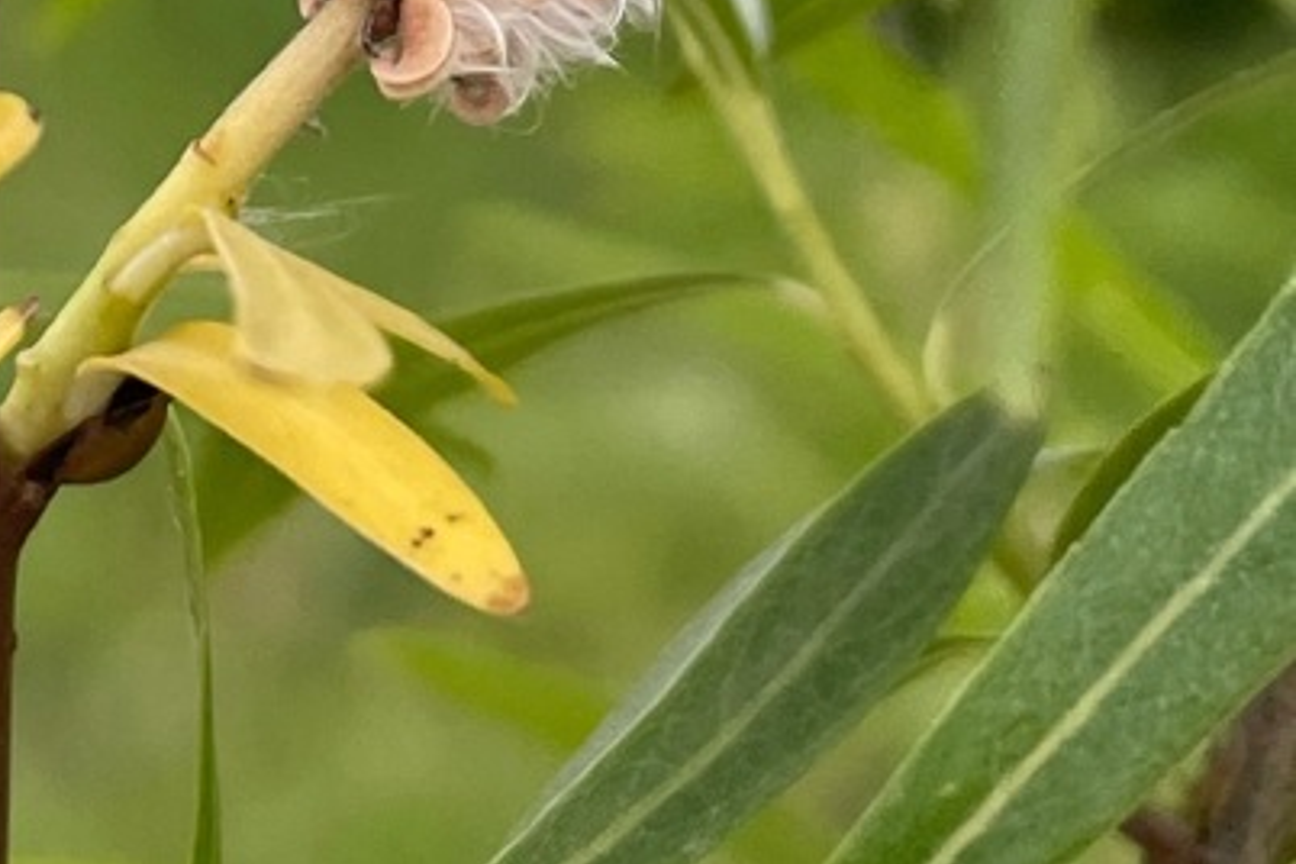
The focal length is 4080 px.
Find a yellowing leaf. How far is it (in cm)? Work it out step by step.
Pixel: (340, 459)
Edges: (153, 340), (527, 591)
Span in the image = √((527 − 153)² + (591 − 340)²) = 450 px
Real span ≈ 1.4 cm
Distance = focal length × real span ÷ span in the image = 4080 × 1.4 ÷ 450 = 12.7 cm
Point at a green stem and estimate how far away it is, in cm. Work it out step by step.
Pixel: (175, 227)
Edges: (4, 452), (362, 1)
Span in the image = √((362 − 4)² + (452 − 1)²) = 576 px
Real span ≈ 1.8 cm
Distance = focal length × real span ÷ span in the image = 4080 × 1.8 ÷ 576 = 12.8 cm
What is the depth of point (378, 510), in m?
0.13
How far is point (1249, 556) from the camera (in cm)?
12.8
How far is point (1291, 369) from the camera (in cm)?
13.0
